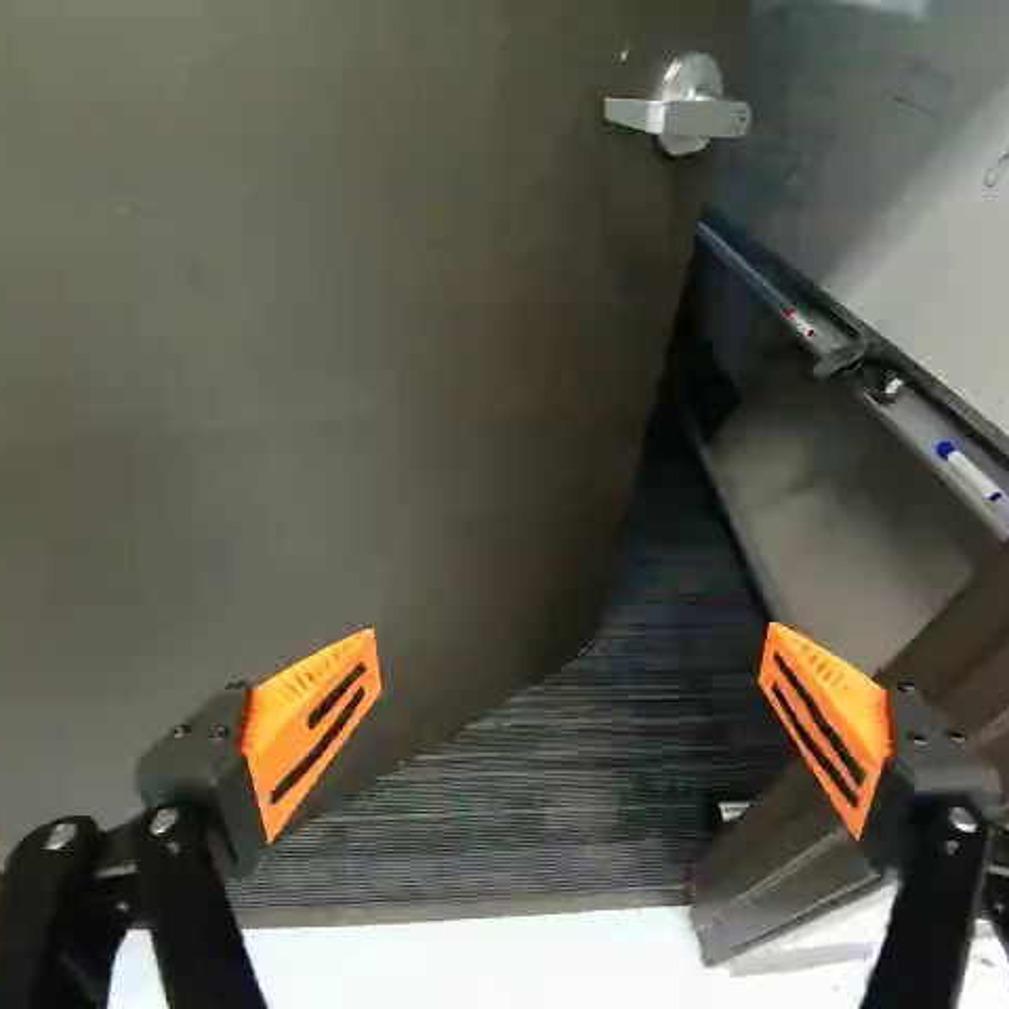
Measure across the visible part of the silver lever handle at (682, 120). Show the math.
Physical size ≈ 8.0 cm
Endpoints: (661, 83), (699, 150)
Size in the image = √((699 - 661)² + (150 - 83)²) = 77 px
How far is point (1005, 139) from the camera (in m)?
0.666
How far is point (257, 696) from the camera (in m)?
0.135
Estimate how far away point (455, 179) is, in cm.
41.9
